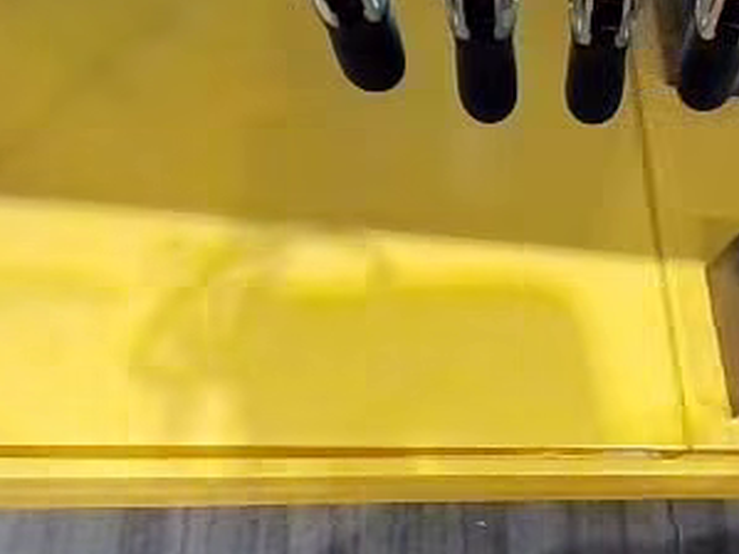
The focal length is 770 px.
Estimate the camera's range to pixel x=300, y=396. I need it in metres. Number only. 0.420
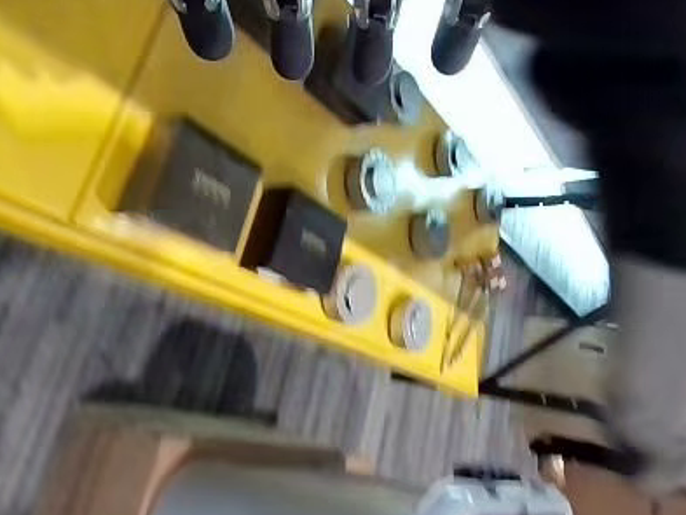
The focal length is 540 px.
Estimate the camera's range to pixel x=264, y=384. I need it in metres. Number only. 0.937
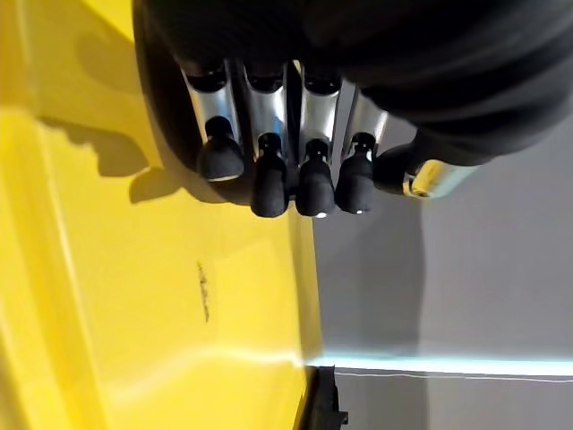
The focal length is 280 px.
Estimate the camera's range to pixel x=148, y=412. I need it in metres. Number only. 0.142
